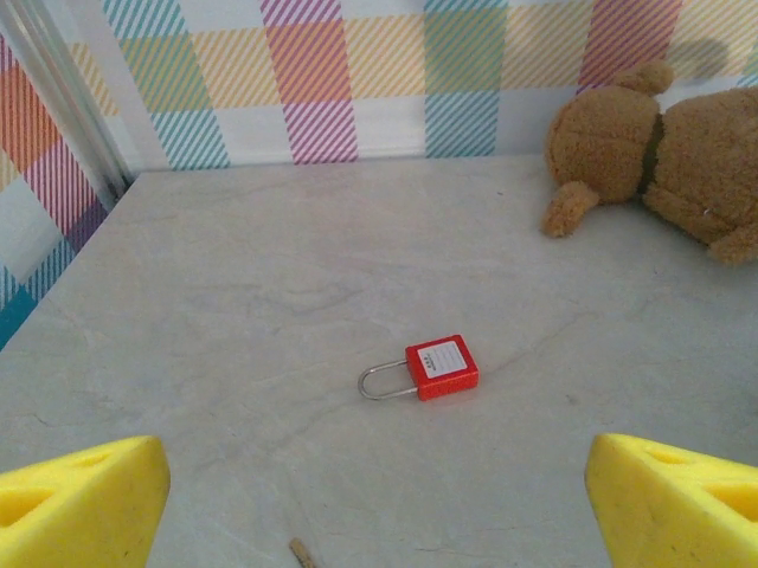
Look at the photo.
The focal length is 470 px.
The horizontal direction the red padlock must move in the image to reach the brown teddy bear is right.
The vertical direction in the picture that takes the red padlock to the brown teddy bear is up.
